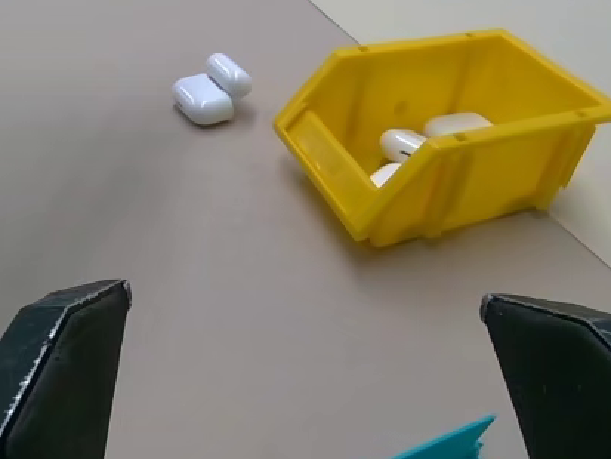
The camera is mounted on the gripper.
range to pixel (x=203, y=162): 0.411 meters
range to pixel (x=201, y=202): 0.376 meters
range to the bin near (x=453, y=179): 0.320 meters
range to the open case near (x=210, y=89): 0.435 meters
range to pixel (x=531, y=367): 0.088 meters
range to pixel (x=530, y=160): 0.345 meters
